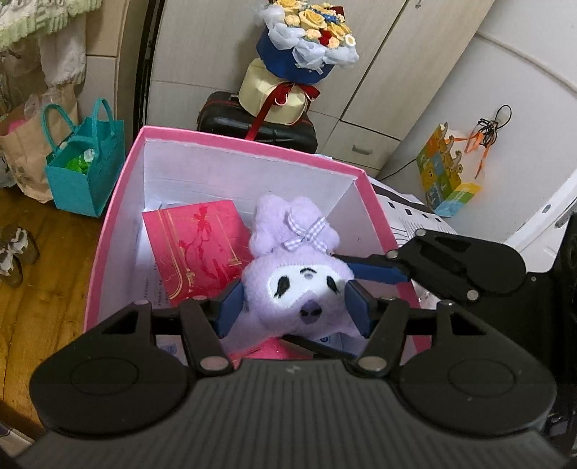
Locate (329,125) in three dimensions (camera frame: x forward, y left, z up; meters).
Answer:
(0.974, -0.145, 0.369)

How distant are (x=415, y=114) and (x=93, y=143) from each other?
3.832 feet

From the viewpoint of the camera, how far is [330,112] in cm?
92.3

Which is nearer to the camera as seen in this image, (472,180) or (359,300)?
(359,300)

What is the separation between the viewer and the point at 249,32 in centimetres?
63.4

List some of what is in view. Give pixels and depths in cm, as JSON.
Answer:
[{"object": "red card", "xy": [197, 249], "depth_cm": 20.1}, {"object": "pink box", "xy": [108, 231], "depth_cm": 12.3}, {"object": "purple plush toy", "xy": [299, 281], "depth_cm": 15.1}, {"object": "teal bag", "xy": [85, 173], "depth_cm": 55.4}, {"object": "flower bouquet", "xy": [310, 36], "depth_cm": 46.5}, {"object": "gingham bow", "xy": [307, 233], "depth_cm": 16.8}]

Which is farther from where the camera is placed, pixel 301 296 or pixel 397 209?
pixel 397 209

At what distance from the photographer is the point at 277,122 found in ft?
2.276

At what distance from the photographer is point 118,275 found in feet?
0.473

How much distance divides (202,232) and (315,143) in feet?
2.056

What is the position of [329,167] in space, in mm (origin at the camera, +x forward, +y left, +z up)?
(236, -34, 49)

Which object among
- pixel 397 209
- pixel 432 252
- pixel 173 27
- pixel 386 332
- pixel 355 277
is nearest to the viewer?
pixel 386 332

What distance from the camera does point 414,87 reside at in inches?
34.07

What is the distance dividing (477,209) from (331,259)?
786 mm

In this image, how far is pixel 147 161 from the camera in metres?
0.196

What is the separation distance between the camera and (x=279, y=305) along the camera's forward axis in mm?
142

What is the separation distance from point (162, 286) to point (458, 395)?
22.6 cm

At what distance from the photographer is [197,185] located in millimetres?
228
